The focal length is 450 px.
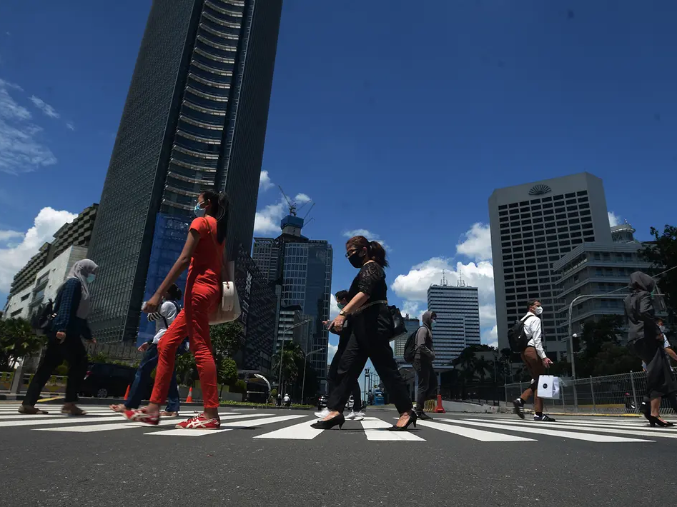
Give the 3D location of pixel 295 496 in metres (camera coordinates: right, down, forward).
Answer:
(-0.13, 0.76, 1.41)

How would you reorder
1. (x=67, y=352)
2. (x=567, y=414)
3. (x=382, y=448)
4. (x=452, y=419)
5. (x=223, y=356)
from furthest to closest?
(x=223, y=356), (x=567, y=414), (x=452, y=419), (x=67, y=352), (x=382, y=448)

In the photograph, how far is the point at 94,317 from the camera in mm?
79159

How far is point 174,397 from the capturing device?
6.50 m

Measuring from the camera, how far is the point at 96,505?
124 cm

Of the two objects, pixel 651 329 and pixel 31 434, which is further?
pixel 651 329

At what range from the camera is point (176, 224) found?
78833 millimetres

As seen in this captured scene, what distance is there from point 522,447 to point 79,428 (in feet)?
10.1

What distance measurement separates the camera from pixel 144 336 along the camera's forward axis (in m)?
70.8

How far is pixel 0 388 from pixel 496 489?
2700 cm

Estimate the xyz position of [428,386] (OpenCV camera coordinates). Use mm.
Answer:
(1825, 2692, 8926)

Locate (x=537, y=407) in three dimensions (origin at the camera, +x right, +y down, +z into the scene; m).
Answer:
(3.47, 2.69, 7.61)

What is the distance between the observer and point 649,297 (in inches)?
229

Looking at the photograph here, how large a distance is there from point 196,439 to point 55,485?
57.1 inches

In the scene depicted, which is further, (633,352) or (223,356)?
(223,356)

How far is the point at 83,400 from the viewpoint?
45.5 feet

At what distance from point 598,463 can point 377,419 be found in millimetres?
7053

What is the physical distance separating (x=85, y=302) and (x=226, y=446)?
169 inches

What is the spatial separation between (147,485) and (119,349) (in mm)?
68587

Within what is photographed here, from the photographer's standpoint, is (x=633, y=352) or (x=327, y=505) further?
(x=633, y=352)

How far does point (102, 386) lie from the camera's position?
21.3m

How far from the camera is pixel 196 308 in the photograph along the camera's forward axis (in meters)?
4.09

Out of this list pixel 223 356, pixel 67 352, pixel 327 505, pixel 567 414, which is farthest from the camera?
pixel 223 356
